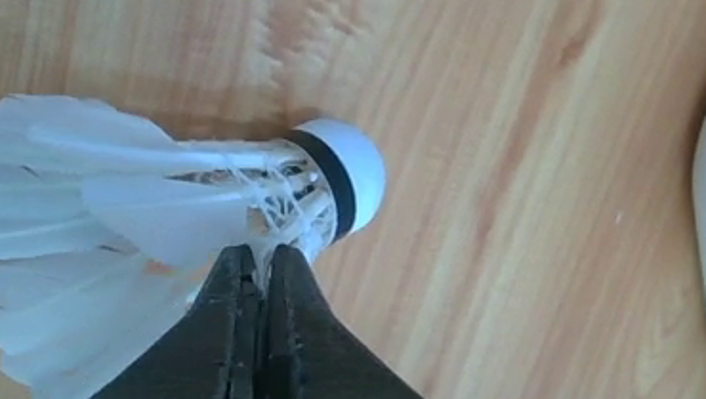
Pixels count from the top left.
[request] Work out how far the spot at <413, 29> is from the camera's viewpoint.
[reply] Depth: 19.7 centimeters.
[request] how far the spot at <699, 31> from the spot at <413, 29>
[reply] Approximately 11.4 centimeters.
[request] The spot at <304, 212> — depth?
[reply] Somewhere near 16.5 centimeters.
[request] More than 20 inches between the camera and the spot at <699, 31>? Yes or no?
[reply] No.
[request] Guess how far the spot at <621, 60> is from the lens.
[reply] Somewhere near 24.7 centimeters.
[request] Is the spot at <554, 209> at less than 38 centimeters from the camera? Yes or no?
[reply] Yes.
